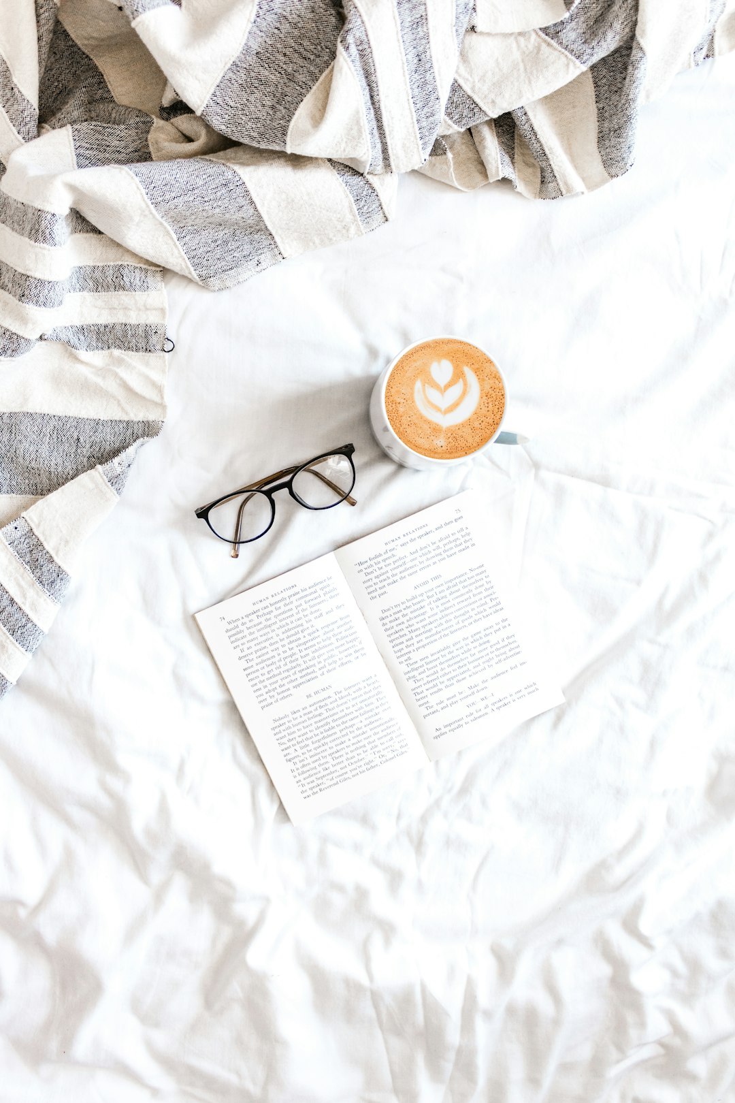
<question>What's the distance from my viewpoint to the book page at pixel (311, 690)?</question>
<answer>33.9 inches</answer>
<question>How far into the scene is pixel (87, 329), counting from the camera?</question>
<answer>33.0 inches</answer>
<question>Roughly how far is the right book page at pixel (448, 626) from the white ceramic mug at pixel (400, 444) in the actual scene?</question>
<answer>6.5 inches</answer>
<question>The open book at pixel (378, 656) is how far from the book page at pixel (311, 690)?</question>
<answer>2.5 inches</answer>
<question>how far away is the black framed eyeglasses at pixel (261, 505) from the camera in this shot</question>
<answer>34.0 inches</answer>
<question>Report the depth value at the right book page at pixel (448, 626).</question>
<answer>34.4 inches</answer>
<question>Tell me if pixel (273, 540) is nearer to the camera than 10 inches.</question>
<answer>No</answer>
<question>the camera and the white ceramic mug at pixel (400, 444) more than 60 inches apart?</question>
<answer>No</answer>
